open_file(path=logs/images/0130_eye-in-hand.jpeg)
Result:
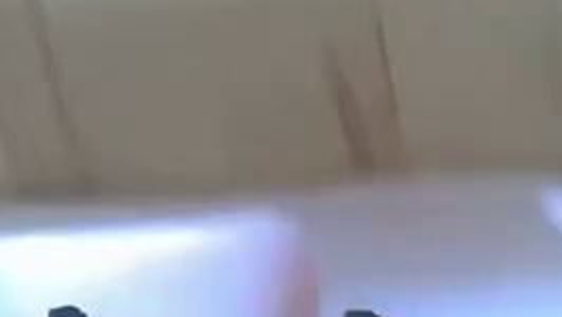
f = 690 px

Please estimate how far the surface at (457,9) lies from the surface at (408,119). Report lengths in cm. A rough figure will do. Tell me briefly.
roughly 3 centimeters
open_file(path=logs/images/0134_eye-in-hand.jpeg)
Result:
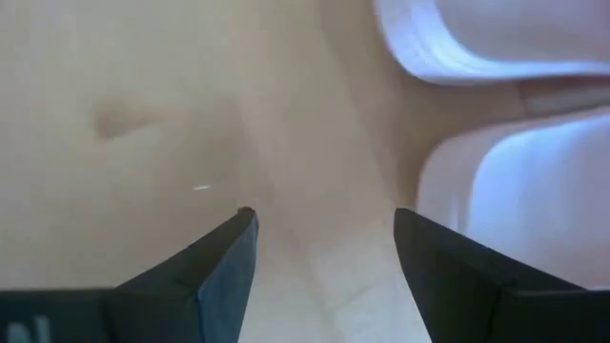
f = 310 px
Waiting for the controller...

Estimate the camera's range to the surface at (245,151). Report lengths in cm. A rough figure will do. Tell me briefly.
Around 13 centimeters.
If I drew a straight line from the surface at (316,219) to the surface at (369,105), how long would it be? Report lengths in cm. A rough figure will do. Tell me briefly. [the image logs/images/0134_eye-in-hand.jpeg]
My estimate is 6 centimeters.
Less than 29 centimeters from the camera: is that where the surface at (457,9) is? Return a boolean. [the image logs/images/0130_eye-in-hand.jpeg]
true
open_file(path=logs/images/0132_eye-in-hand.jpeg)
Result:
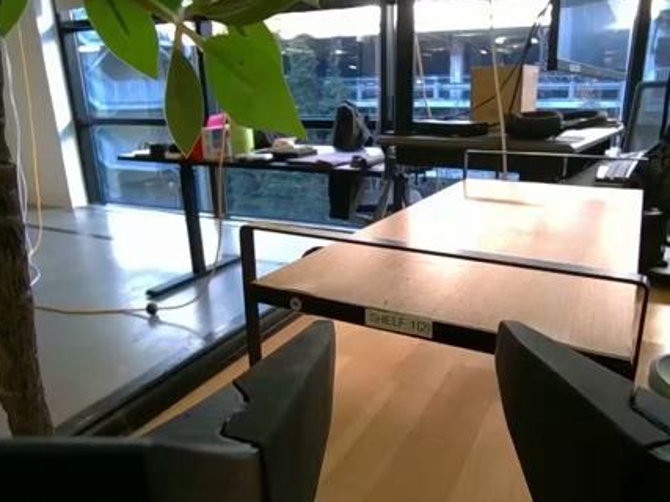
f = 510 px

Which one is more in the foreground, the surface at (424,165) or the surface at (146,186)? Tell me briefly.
The surface at (424,165), I think.
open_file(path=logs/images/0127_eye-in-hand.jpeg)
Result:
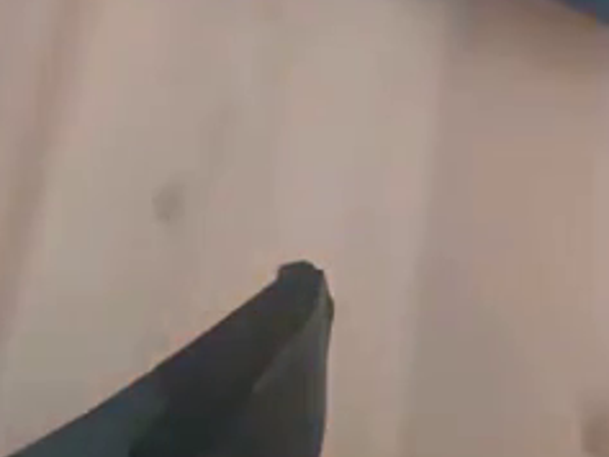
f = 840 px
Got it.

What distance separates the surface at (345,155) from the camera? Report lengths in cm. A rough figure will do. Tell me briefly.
22 centimeters from the camera.
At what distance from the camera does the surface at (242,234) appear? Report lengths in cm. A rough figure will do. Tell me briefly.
Roughly 22 centimeters from the viewpoint.
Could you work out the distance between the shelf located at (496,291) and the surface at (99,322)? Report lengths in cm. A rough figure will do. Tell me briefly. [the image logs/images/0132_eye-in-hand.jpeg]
My estimate is 284 centimeters.
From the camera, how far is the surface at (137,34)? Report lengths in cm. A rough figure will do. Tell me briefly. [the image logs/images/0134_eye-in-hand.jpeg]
The depth is 11 centimeters.
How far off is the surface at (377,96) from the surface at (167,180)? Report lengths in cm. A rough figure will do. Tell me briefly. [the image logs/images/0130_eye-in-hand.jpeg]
roughly 7 centimeters
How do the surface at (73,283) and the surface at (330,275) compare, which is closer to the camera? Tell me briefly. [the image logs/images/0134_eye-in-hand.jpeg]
The surface at (73,283) is closer to the camera.
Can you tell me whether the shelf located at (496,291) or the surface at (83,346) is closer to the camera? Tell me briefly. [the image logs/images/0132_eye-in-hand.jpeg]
The shelf located at (496,291).
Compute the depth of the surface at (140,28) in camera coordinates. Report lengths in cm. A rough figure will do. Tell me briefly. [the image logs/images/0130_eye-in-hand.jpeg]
The depth is 21 centimeters.
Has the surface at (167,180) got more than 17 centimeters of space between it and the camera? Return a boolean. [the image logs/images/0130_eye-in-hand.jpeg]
true
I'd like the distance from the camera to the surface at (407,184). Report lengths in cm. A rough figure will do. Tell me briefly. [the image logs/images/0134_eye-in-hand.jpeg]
It's 15 centimeters away.
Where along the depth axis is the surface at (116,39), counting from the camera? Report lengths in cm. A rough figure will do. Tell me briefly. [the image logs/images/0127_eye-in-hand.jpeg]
It's about 23 centimeters away.
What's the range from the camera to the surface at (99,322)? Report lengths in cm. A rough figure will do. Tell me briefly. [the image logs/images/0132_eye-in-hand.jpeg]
Looks like 276 centimeters.
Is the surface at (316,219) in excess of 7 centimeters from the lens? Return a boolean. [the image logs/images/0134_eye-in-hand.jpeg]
true
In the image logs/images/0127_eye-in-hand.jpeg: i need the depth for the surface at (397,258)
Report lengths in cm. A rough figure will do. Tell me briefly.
That's 22 centimeters.
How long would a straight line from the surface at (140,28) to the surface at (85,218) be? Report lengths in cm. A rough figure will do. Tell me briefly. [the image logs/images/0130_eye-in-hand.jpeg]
6 centimeters
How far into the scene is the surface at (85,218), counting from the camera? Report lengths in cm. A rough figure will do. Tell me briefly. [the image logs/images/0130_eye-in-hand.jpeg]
Somewhere near 18 centimeters.
